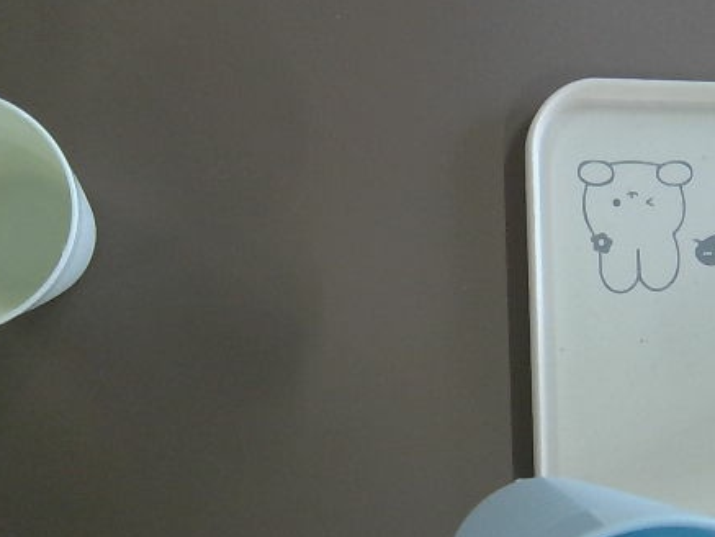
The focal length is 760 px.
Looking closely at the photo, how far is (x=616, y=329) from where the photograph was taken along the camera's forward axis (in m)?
0.355

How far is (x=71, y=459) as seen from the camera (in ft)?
1.054

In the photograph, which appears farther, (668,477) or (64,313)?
(668,477)

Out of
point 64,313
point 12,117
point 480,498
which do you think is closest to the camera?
point 12,117

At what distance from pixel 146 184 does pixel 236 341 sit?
0.077m

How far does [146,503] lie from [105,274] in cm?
9.8

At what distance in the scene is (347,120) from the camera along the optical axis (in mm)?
343

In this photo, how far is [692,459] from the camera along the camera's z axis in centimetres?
35.9

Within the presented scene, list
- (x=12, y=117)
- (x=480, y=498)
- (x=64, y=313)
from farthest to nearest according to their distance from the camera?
1. (x=480, y=498)
2. (x=64, y=313)
3. (x=12, y=117)

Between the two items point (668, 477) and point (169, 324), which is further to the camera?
point (668, 477)

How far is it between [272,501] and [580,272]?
0.174m

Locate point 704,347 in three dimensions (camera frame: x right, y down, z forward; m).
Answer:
(0.169, 0.039, 0.361)

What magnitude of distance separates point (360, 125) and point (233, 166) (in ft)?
0.195

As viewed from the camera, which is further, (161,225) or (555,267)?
(555,267)

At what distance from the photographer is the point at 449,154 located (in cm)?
34.9

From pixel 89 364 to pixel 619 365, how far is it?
23.8 centimetres

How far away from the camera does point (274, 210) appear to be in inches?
13.26

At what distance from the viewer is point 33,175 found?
0.319 m

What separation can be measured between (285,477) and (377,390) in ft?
0.179

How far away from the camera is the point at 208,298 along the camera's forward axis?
0.332 metres

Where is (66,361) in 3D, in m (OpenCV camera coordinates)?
(-0.120, 0.038, 0.323)

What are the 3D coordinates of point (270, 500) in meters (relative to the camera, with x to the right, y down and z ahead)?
(-0.037, 0.100, 0.332)

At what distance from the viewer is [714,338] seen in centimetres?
36.2
